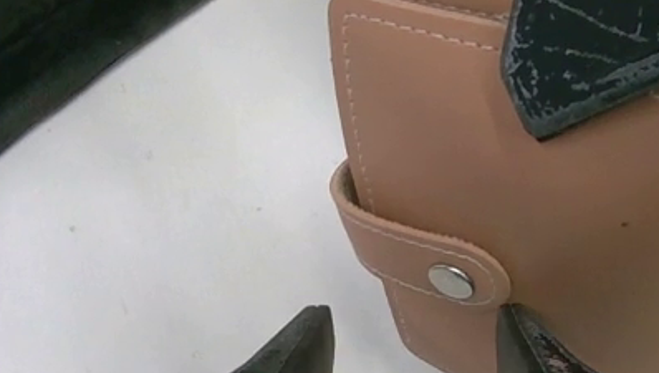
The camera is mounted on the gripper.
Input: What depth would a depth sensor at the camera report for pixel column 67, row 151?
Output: 33 cm.
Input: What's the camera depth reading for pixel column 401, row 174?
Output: 13 cm.
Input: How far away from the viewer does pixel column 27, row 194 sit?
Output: 33 cm.
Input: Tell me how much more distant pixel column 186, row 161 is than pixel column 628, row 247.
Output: 20 cm.
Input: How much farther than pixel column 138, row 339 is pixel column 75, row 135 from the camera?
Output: 6 cm.
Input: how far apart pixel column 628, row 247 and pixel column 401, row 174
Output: 4 cm.
